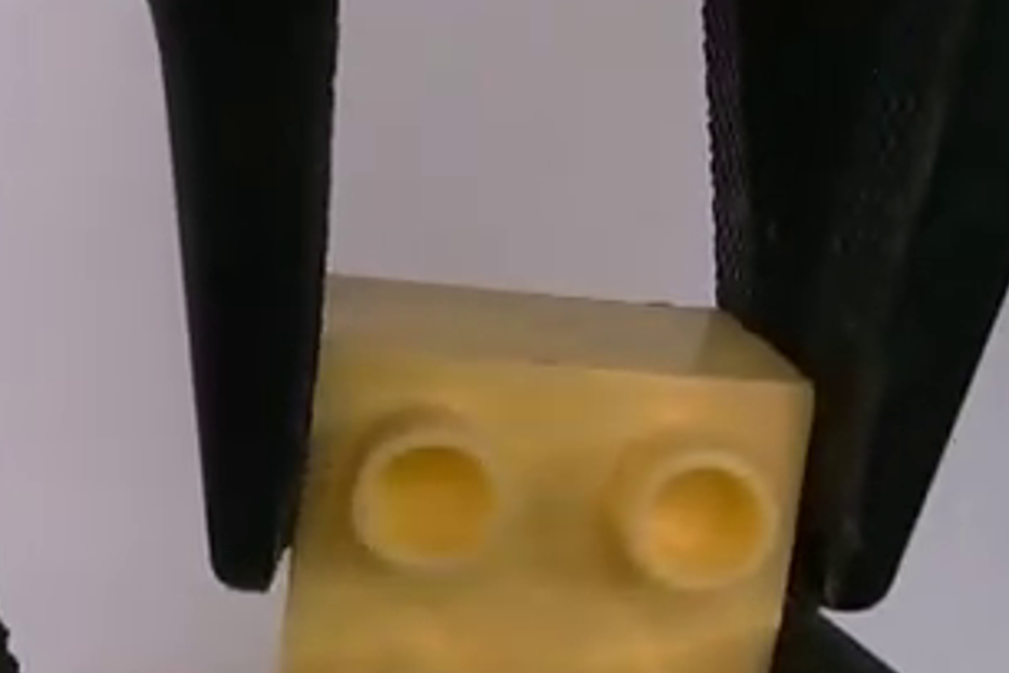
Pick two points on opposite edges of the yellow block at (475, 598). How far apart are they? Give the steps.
Physical size ~ 3.1 cm
Edge pixels: (292, 573), (772, 640)
Size in the image = sqrt((772 - 292)**2 + (640 - 573)**2) = 485 px
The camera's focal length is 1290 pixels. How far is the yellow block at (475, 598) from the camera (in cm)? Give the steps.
Distance from the camera = focal length * physical size / size in the image = 1290 * 3.1 / 485 = 8.2 cm
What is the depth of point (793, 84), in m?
0.099
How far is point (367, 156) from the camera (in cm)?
34.9
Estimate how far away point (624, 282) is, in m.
0.337
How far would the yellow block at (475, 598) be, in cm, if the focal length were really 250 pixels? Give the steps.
Distance from the camera = focal length * physical size / size in the image = 250 * 3.1 / 485 = 1.6 cm
